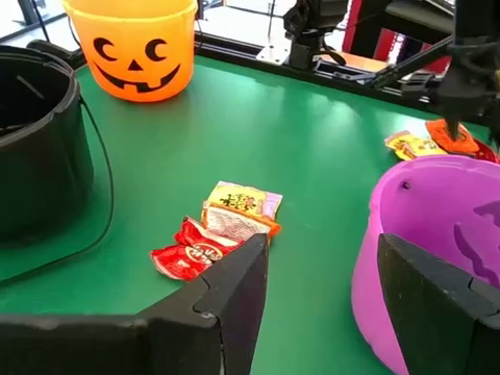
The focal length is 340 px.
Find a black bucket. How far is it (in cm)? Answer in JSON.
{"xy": [18, 156], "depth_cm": 25.2}
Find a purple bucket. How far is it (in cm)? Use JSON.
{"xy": [480, 215], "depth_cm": 31.7}
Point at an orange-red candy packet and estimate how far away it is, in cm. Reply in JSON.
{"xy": [461, 146], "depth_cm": 50.6}
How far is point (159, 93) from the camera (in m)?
0.51
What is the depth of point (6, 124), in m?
0.37
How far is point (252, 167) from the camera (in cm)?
44.9
